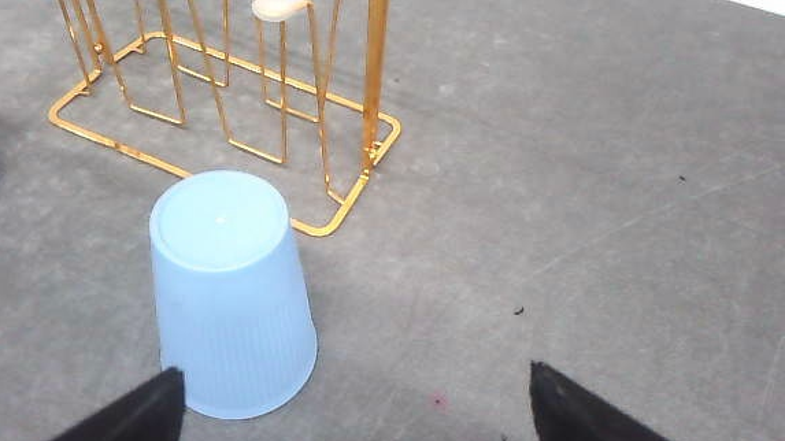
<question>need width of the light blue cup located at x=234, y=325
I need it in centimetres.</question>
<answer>6.5 cm</answer>
